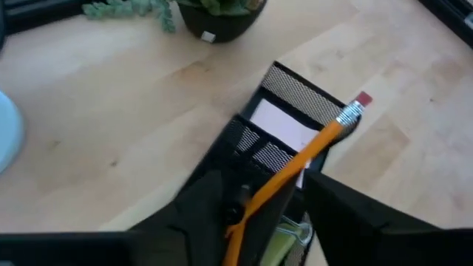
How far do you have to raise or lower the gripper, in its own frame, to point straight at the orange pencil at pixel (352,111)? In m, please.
You'd move 0.024 m up.
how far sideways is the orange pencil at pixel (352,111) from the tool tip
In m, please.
Close to 0.050 m to the right.
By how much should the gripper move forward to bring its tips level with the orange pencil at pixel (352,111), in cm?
Looks like 2.7 cm.
